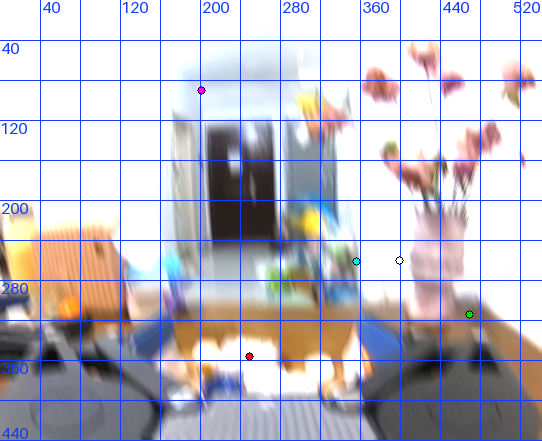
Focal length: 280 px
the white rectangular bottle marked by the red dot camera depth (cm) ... 37
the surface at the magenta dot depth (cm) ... 429
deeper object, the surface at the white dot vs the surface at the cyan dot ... surface at the cyan dot
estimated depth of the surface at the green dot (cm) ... 51
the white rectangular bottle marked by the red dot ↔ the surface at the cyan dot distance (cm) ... 184
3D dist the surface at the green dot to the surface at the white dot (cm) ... 75
